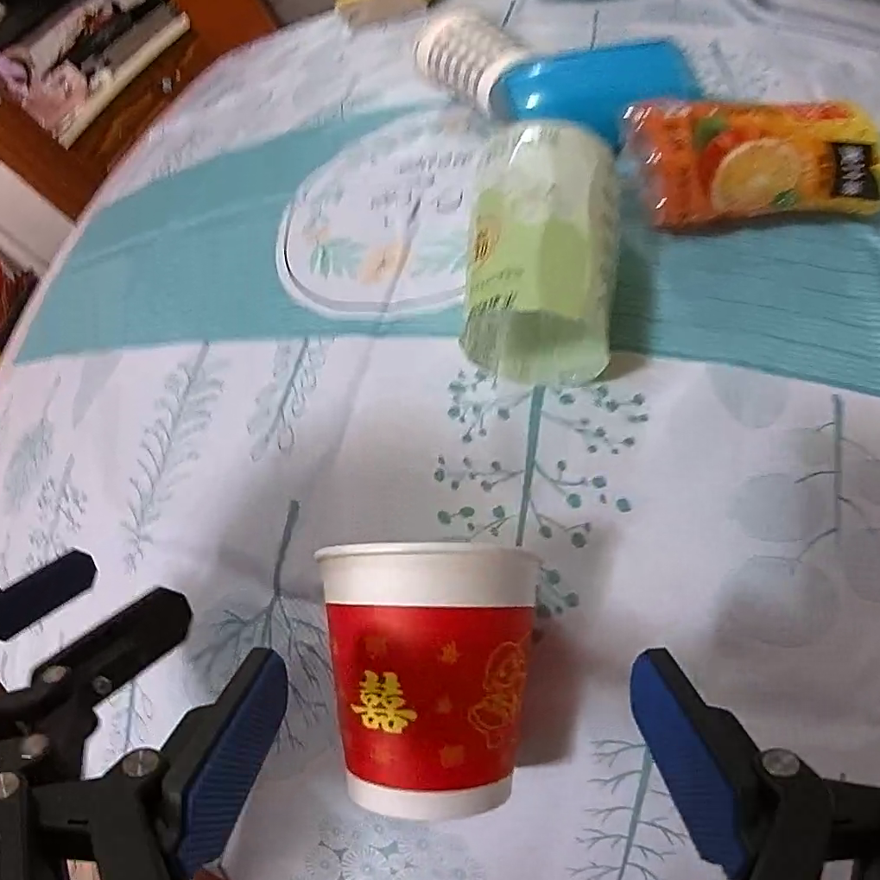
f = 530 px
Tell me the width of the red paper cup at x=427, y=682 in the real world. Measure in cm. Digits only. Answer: 5.5
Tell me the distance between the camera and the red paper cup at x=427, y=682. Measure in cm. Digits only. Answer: 13.0
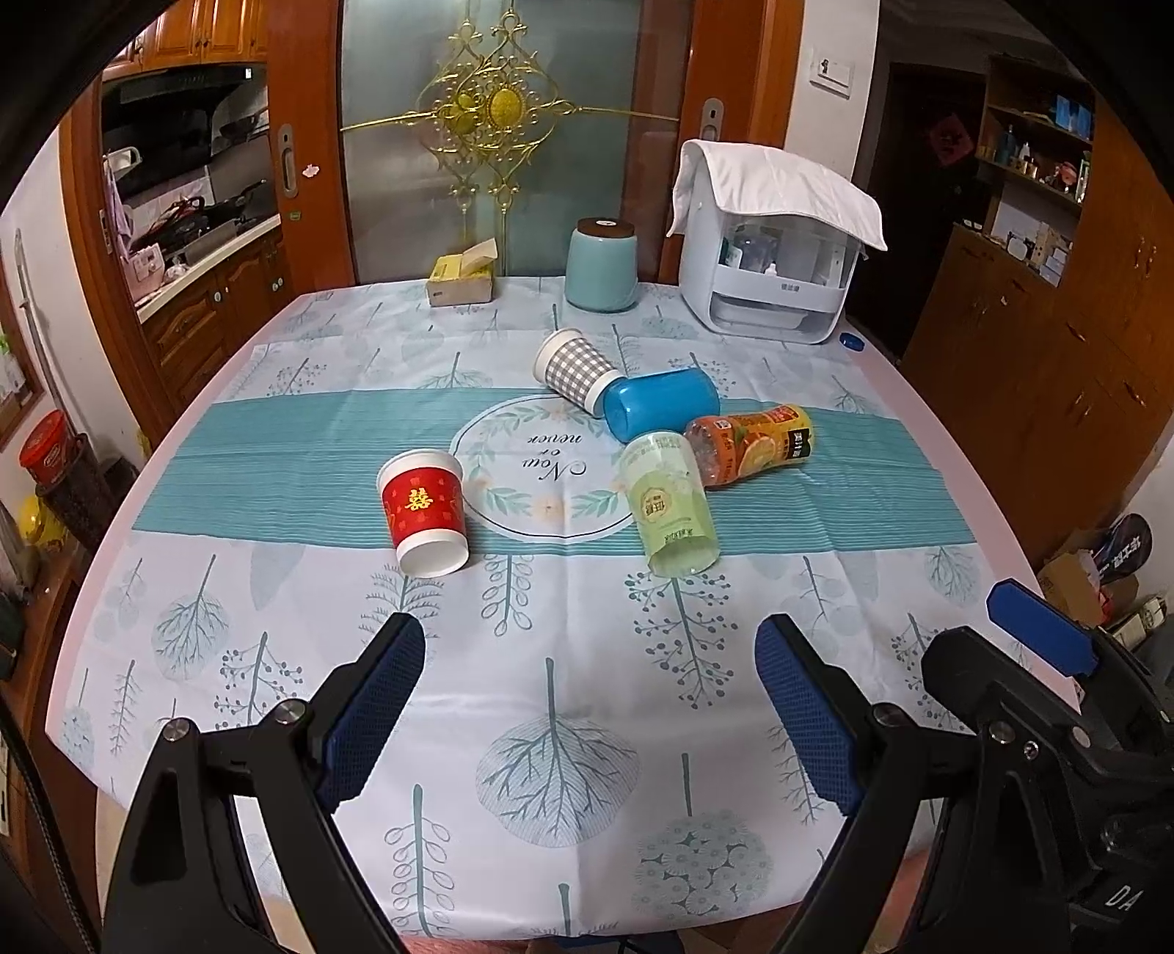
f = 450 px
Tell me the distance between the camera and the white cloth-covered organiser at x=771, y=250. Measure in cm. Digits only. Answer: 55.3
